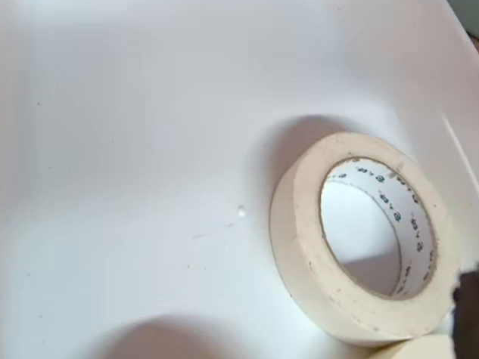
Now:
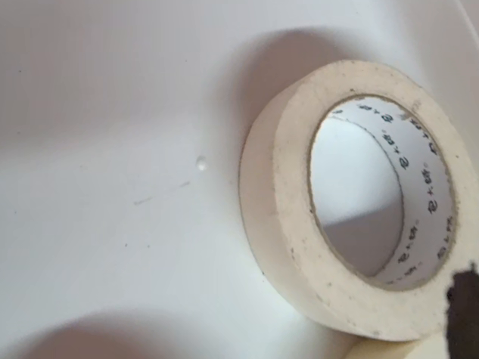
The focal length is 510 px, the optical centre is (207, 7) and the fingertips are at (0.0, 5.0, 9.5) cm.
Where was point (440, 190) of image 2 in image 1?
[424, 231]
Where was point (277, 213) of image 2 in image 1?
[297, 237]
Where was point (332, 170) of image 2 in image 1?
[342, 222]
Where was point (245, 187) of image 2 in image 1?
[274, 228]
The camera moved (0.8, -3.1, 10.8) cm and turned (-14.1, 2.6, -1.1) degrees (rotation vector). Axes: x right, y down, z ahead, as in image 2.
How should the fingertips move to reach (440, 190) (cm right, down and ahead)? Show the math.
Match in image 1: (424, 231)
Lens distortion: small
With the camera's turn undone = (424, 231) rotated by (14.1, -2.6, 1.1) degrees = (380, 94)
Parallax in y = 94 - 190 = -96 px
Pixels from centre = 94 - 7 = 87 px
Depth = (focal length * move down - pixels from centre * move ahead) / parallax = (510 * (-3.1) - 87 * 10.8) / (-96) = (-1581 - 939.6) / (-96) = -2520.6 / (-96) = 26.3 cm
Right of the camera: about 12.0 cm
Down from the camera: about 8.8 cm
From the fingertips = (right, down, depth) - fingertips = (12.0, 8.8, 26.3) - (0.0, 5.0, 9.5) = (12.0, 3.8, 16.8) cm
Between the fingers? no
